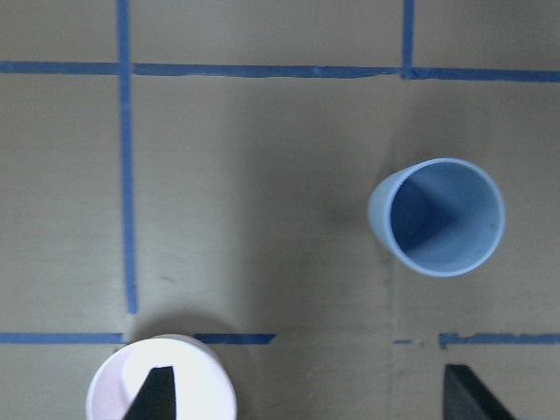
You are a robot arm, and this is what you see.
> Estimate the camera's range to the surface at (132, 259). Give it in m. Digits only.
0.417
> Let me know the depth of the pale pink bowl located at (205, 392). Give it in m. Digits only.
0.402
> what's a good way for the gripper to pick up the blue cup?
pinch it gently by the rim, with one finger inside and one outside.
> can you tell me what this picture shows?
it's a view down onto a greyish surface marked with strips of blue tape, with a blue cup on the right, a pale pinkish-white bowl at the lower left, and dark gripper fingers poking in at the bottom.
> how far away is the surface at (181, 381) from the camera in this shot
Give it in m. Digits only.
0.406
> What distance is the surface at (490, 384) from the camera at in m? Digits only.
0.439
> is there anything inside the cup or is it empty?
it looks empty.
